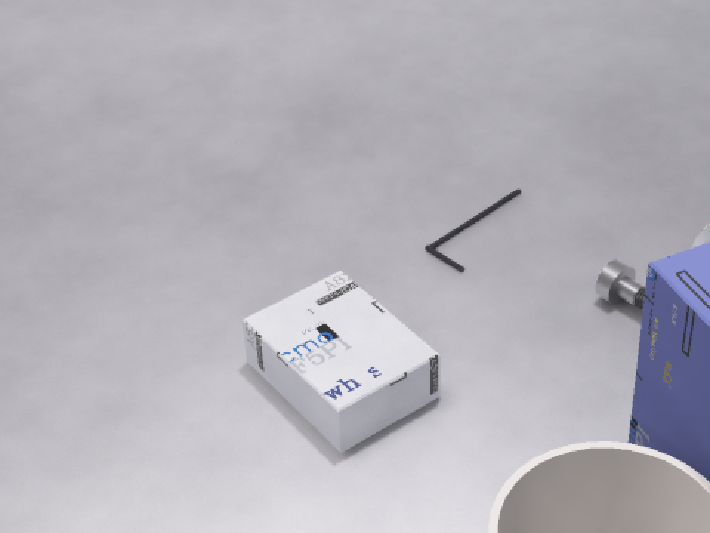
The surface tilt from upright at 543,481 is 9°.
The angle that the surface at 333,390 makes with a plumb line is 89°.
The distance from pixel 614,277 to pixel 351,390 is 14 cm.
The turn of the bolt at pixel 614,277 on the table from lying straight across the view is 48°.
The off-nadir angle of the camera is 50°.
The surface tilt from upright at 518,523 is 9°.
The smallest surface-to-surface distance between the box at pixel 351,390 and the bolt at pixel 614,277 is 9 cm.
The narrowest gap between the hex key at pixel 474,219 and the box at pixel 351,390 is 6 cm.
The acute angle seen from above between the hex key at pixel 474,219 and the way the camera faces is 49°.
